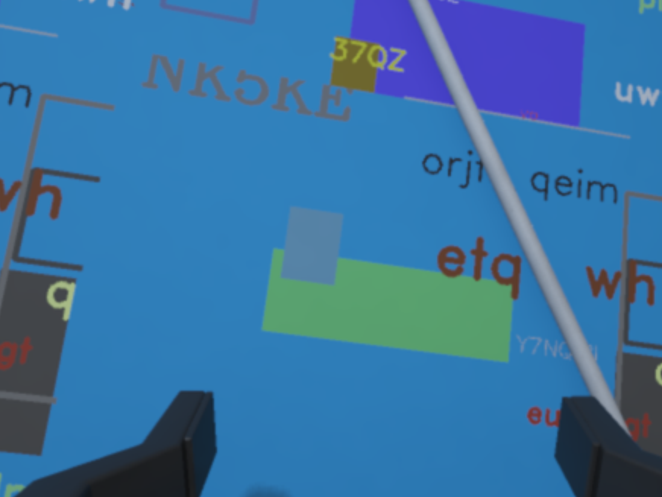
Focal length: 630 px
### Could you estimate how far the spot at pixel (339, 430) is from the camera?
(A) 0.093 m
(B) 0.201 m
B

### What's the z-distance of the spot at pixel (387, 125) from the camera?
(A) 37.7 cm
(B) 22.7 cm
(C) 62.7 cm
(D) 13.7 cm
B

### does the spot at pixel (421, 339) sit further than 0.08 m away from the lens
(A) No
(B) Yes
B

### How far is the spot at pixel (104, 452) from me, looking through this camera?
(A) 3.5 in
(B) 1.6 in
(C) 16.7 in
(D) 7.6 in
D

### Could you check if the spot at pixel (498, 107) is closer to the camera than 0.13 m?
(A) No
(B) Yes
A

